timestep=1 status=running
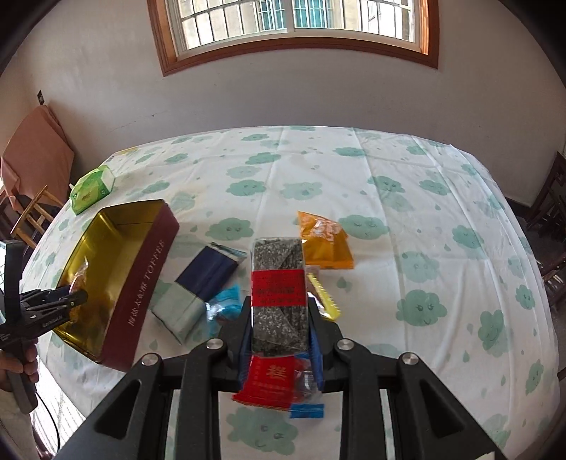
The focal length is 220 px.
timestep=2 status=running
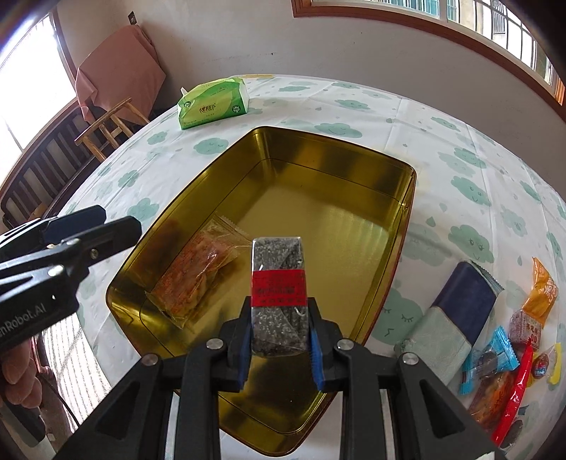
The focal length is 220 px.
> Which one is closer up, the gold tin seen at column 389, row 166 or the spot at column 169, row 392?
spot at column 169, row 392
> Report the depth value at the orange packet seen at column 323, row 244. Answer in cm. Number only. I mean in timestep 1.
23.6
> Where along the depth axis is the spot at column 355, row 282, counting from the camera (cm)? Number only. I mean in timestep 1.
22.7
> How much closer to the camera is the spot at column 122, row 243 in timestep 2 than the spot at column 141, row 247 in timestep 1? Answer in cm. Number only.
12.4
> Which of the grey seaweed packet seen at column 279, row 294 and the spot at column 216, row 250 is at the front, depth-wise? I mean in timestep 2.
grey seaweed packet seen at column 279, row 294
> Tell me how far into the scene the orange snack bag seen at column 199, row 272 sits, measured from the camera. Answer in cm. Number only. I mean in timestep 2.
16.7
